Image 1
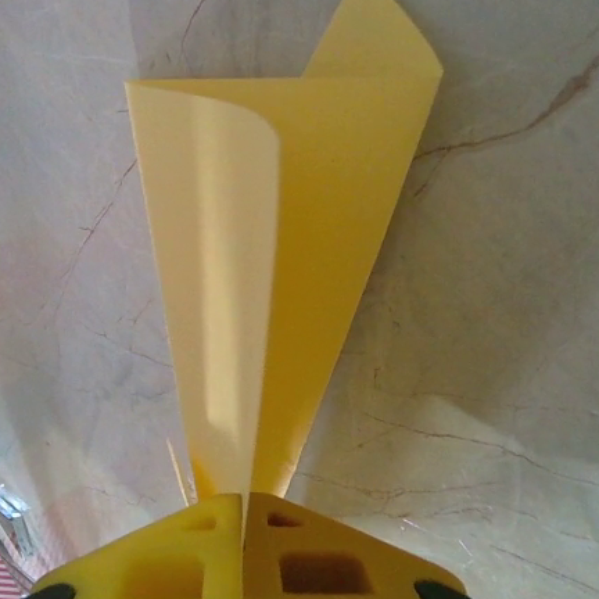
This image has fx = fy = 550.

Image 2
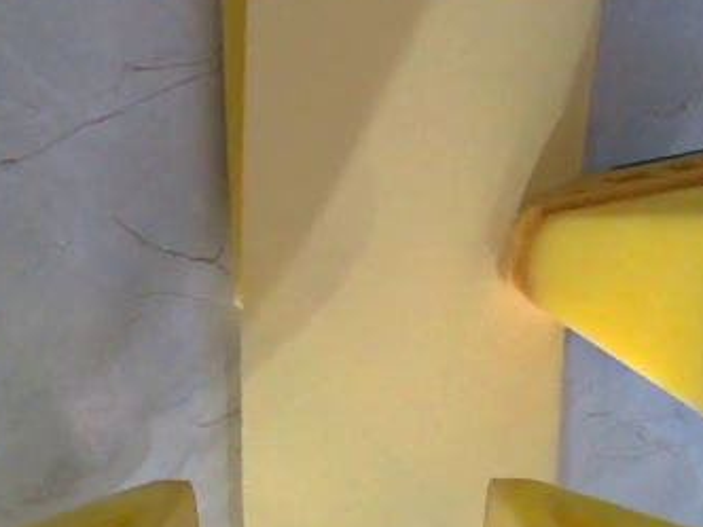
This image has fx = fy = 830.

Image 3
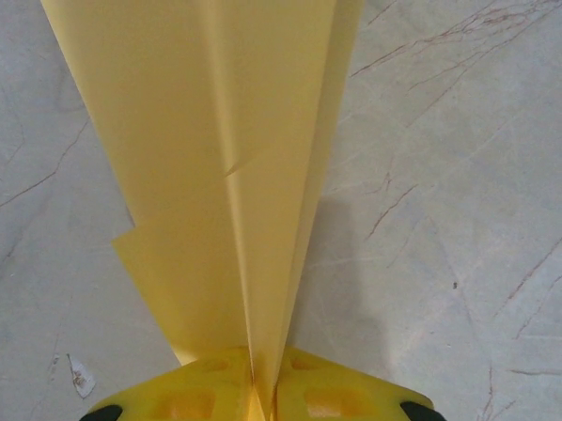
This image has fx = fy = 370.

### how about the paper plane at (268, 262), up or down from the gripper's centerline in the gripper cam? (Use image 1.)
up

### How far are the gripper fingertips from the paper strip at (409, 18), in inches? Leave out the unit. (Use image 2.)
2.8

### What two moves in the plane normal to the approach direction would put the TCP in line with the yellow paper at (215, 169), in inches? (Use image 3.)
left by 0.4, then up by 1.7

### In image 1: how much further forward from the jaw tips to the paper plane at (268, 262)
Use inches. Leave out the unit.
0.5

